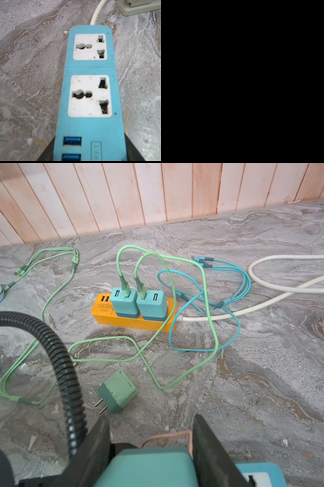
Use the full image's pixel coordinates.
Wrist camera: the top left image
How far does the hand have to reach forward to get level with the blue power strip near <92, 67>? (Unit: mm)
27

